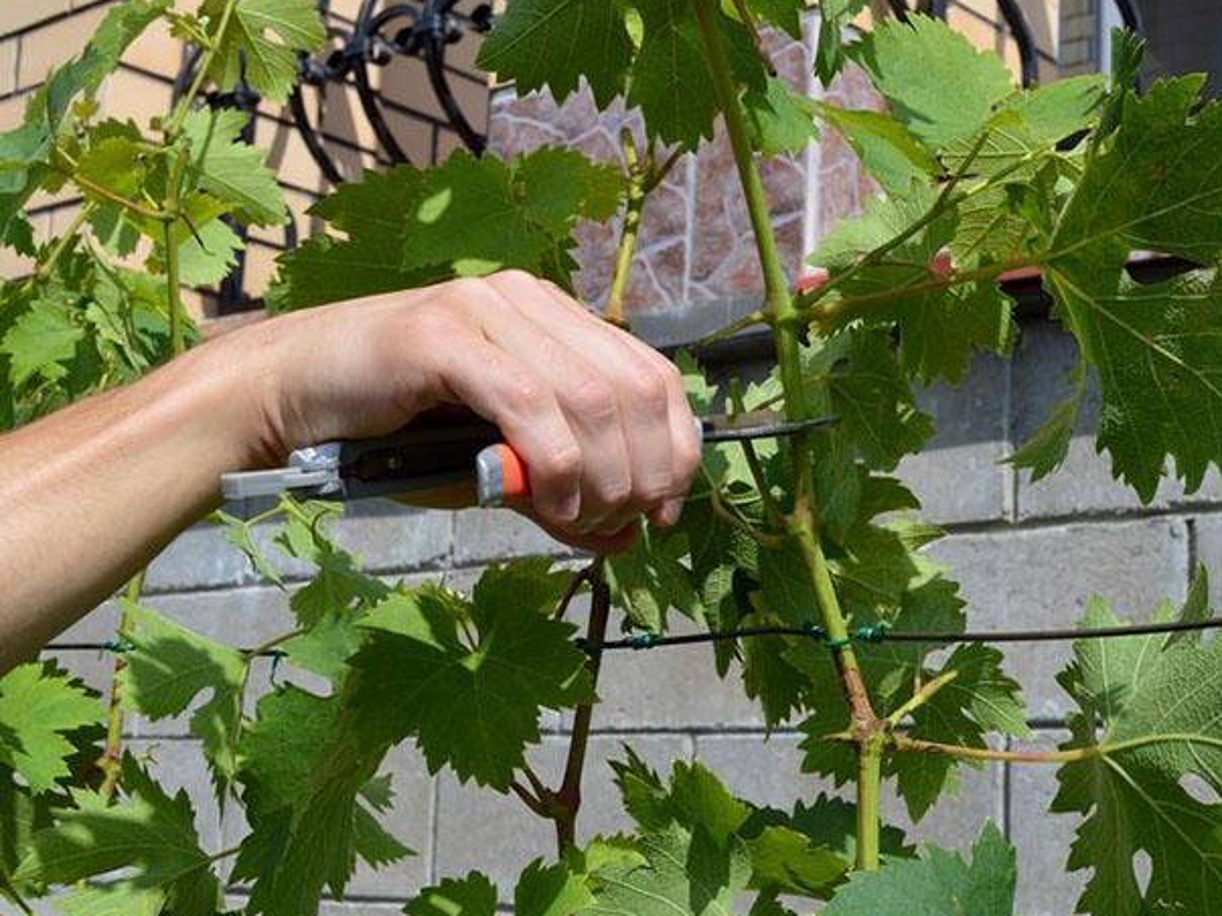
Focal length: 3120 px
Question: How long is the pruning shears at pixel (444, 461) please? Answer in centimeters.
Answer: about 18.4 centimeters

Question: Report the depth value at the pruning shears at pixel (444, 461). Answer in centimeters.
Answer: about 93.9 centimeters

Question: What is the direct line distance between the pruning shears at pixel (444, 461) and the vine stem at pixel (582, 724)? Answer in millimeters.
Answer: about 150 millimeters

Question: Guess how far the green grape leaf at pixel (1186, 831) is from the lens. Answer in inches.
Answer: about 39.3 inches

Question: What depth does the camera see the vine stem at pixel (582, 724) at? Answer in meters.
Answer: about 1.056 meters

